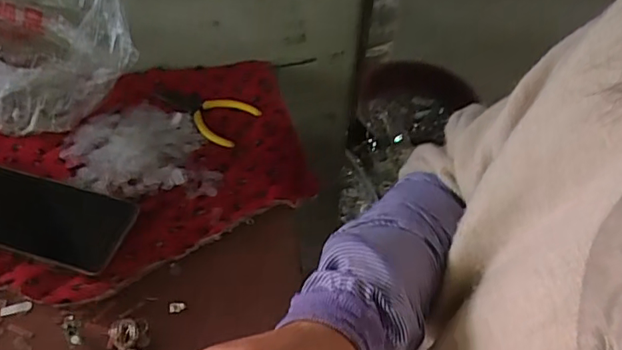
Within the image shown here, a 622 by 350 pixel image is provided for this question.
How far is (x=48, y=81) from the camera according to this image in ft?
1.724

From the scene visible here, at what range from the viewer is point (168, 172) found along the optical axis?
20.79 inches

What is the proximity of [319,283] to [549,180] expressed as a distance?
156 millimetres

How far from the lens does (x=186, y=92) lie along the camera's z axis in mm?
596

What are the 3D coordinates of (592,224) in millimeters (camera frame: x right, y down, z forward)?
(147, 26, 276)

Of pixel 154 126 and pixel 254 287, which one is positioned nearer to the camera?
pixel 254 287

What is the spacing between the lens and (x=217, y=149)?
0.555m

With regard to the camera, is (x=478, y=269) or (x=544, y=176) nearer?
(x=544, y=176)

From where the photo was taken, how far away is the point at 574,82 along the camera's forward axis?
0.293 meters

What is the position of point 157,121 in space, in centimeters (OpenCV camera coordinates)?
(-16.6, -5.8, 57.0)

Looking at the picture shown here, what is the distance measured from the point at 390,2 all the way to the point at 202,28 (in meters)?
1.501

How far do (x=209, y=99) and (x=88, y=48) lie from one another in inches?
5.42

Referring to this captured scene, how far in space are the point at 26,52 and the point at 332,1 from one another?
1.233ft

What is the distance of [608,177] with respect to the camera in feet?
0.913

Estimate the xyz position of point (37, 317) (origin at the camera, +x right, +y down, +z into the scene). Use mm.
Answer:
(-225, 117, 434)

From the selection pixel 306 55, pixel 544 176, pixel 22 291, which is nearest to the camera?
pixel 544 176

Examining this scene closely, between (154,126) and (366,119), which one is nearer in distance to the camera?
(154,126)

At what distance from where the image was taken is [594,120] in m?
0.281

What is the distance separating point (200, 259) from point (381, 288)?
0.655 feet

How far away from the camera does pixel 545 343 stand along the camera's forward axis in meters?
0.283

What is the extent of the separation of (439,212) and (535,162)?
115 mm

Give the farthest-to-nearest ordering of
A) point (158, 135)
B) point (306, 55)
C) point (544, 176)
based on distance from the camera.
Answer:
point (306, 55), point (158, 135), point (544, 176)

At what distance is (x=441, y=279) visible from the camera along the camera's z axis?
15.35 inches
